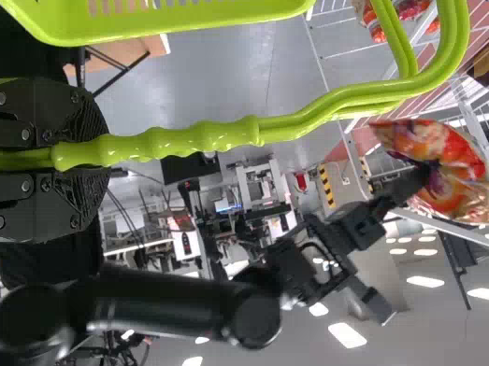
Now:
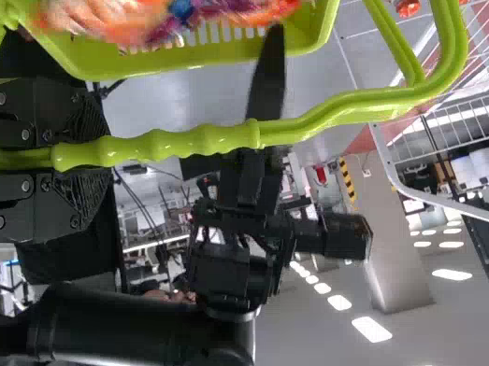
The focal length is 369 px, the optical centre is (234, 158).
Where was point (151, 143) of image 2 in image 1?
moved
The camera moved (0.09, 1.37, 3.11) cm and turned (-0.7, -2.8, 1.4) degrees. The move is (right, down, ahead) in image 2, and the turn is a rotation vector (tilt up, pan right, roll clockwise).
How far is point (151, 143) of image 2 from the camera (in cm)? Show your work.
In image 1: it moved, so can't triangulate
Depth by eye ~ 16.9 cm
